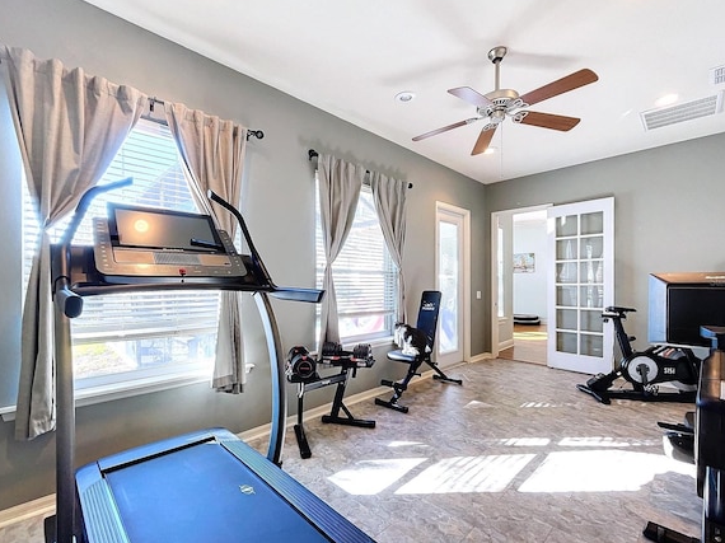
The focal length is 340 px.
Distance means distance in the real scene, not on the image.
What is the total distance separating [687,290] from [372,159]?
2.96 m

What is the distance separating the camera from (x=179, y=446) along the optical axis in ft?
5.97

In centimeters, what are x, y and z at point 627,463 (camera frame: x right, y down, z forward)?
(188, 137, 244)

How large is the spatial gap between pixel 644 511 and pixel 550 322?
3535 mm

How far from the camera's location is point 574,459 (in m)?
2.49

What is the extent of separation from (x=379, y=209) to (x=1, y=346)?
3.21 m

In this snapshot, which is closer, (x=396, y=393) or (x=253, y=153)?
(x=253, y=153)

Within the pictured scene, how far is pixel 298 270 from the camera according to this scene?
309cm

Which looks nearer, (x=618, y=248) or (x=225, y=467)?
(x=225, y=467)

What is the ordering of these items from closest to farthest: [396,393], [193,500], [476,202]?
1. [193,500]
2. [396,393]
3. [476,202]

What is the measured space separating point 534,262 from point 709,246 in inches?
242

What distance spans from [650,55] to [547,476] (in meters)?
3.14

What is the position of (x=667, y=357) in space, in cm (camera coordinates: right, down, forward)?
(316, 90, 361)

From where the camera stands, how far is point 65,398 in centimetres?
125

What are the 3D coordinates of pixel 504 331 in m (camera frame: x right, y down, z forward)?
(2.71, 1.16, 6.59)

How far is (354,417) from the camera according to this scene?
315 cm

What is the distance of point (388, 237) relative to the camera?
398cm

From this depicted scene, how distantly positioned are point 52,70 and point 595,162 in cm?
580

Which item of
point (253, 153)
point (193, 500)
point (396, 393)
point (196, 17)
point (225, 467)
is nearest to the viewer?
point (193, 500)

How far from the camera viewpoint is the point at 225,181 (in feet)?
8.25

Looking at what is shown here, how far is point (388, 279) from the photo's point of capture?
4.17 m

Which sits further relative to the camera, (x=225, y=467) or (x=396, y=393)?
(x=396, y=393)

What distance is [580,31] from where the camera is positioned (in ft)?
7.86
